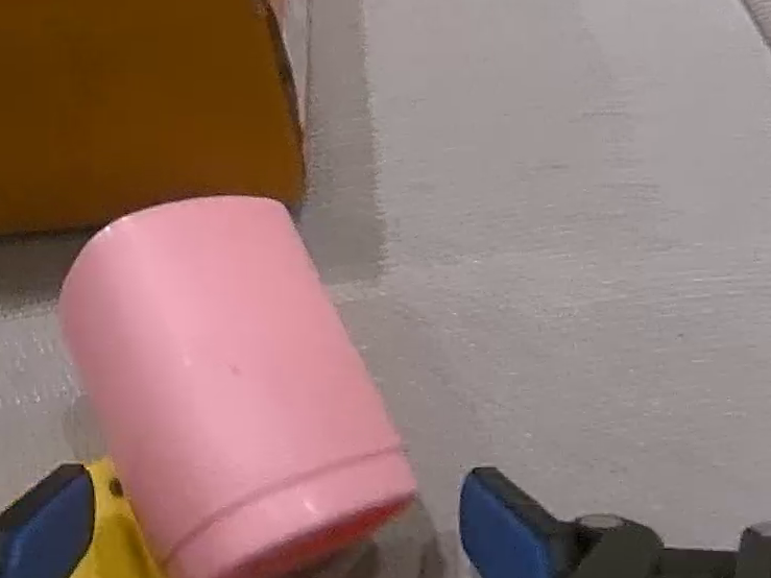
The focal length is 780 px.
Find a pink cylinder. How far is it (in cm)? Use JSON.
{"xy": [255, 446], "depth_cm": 13.3}
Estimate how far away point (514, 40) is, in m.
0.244
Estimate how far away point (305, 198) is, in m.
0.216
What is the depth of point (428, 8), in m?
0.256
